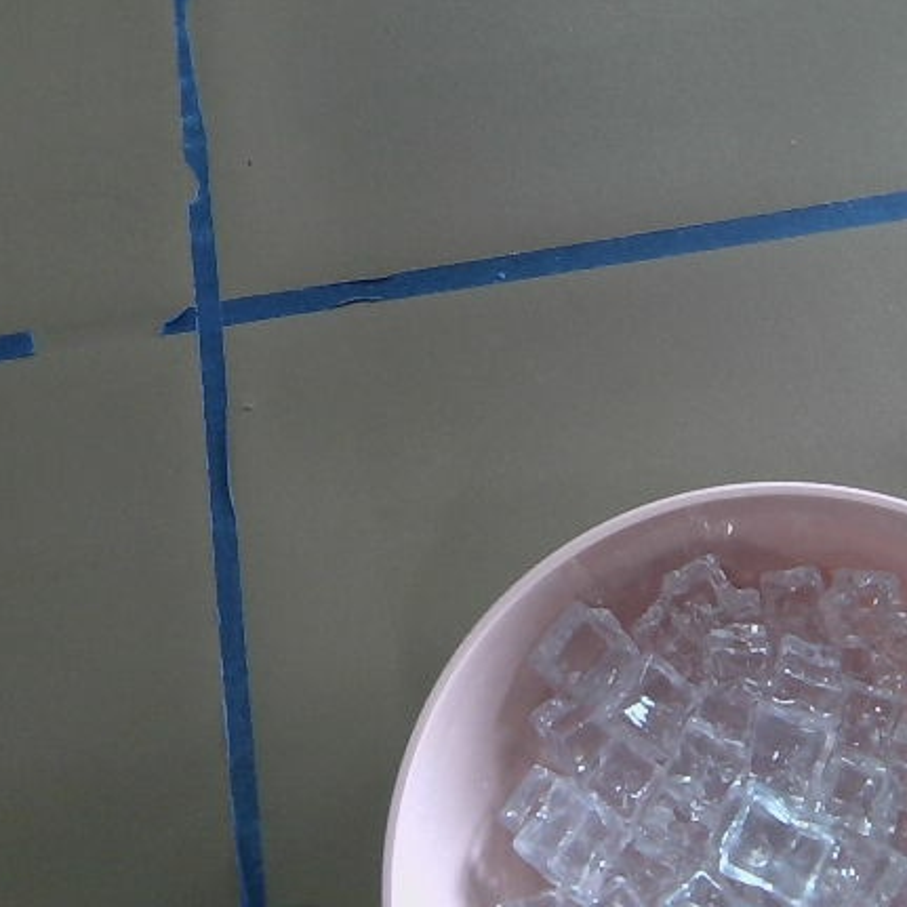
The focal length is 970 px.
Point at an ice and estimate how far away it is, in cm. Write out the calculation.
Pixel: (775, 844)
Edges: (729, 824), (825, 861)
Size in the image = √((825 - 729)² + (861 - 824)²) = 103 px
Actual size ≈ 2.9 cm
Depth = focal length · actual size / size in the image = 970 · 2.9 / 103 = 27.3 cm
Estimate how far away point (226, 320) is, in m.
0.375
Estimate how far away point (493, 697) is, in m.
0.290
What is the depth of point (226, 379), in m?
0.372
